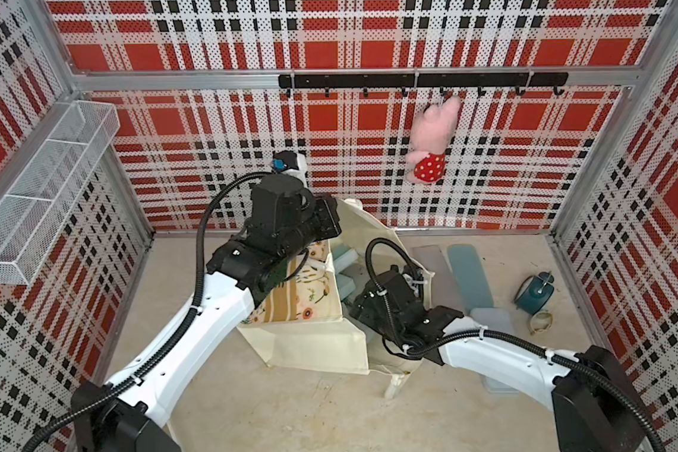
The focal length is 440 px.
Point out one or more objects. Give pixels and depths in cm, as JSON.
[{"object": "teal alarm clock", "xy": [536, 292], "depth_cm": 99.5}, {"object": "white wire mesh shelf", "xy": [12, 249], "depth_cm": 69.5}, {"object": "pink plush pig toy", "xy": [433, 128], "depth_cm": 93.6}]
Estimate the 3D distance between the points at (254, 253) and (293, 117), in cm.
55.6
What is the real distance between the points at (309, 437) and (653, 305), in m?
0.77
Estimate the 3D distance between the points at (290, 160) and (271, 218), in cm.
15.1
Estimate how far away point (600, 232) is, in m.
1.09
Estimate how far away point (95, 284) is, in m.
1.03
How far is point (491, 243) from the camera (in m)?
1.19
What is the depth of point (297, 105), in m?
0.98
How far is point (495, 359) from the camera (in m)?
0.55
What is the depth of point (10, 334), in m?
0.75
